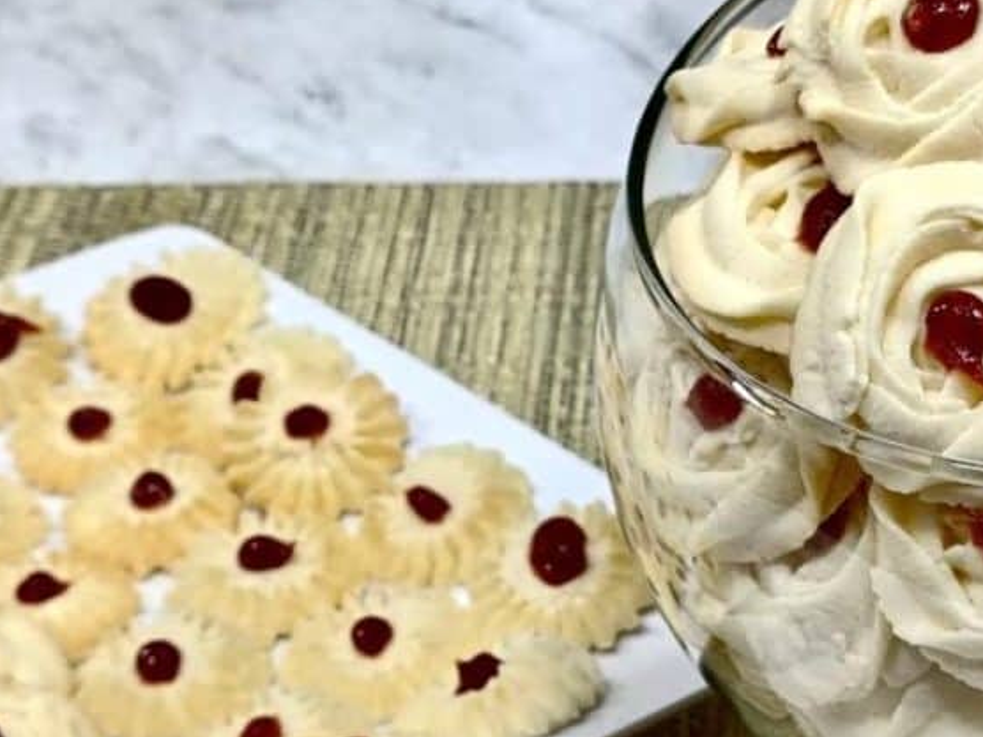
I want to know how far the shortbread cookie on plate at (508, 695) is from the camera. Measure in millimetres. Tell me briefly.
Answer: The shortbread cookie on plate at (508, 695) sits 652mm from the camera.
